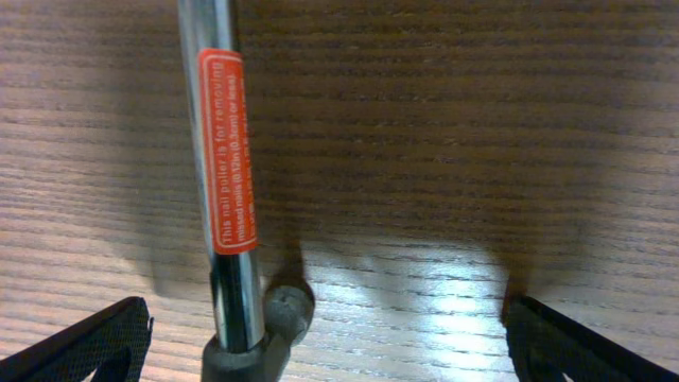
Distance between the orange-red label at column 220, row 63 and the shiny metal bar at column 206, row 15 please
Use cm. 0.7 cm
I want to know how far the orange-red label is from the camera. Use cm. 5.5 cm
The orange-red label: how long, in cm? 3.4 cm
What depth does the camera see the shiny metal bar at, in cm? 5.3 cm
